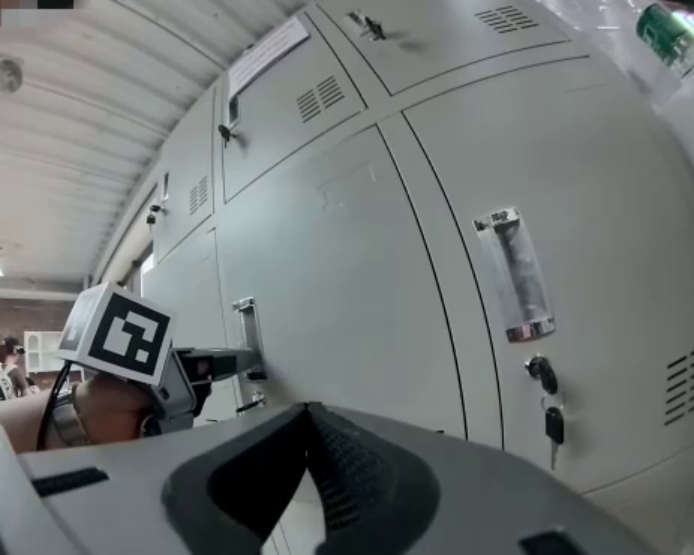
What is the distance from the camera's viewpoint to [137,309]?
0.130 m

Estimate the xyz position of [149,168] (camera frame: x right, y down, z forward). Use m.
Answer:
(-1.651, -0.973, 1.400)

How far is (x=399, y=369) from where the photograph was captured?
0.645 ft

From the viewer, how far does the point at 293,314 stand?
0.250 m

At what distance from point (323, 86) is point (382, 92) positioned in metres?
0.103

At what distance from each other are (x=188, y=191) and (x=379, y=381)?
513 mm

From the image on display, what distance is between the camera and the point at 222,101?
398 millimetres

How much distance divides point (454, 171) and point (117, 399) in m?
0.354

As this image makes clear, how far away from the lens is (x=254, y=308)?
275 mm

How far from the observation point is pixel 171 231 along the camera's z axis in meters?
0.417

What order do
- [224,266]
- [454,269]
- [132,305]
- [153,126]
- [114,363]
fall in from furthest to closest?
1. [153,126]
2. [224,266]
3. [454,269]
4. [132,305]
5. [114,363]

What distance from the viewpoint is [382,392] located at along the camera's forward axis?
0.199m

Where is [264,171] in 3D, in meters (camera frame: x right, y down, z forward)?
(-0.117, -0.157, 0.301)

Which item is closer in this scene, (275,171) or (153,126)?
(275,171)

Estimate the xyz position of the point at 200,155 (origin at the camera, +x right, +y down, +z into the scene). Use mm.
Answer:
(-314, -277, 402)

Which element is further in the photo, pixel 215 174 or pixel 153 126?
pixel 153 126

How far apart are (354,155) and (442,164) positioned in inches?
3.81

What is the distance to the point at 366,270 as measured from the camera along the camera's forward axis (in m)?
0.221

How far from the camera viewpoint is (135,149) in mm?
1241

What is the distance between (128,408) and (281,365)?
0.165 m

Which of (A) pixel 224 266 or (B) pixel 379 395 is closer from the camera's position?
(B) pixel 379 395

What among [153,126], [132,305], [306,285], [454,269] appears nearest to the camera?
[132,305]

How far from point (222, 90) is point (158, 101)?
1411 millimetres
